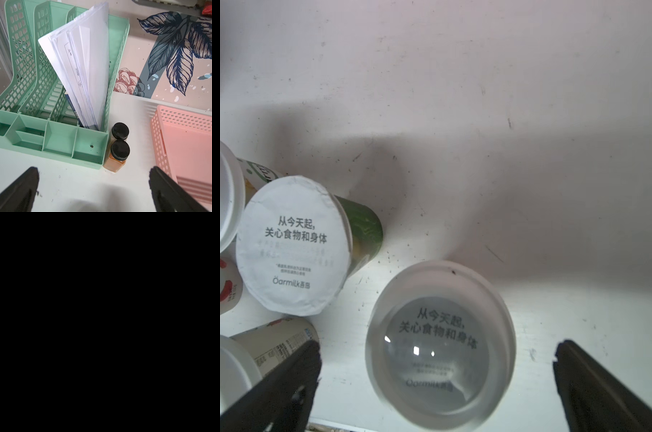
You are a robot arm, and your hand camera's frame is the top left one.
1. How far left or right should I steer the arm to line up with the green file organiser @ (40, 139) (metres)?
Close to 0.15 m left.
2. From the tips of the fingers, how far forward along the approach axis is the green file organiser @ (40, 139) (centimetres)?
About 19 cm along the axis.
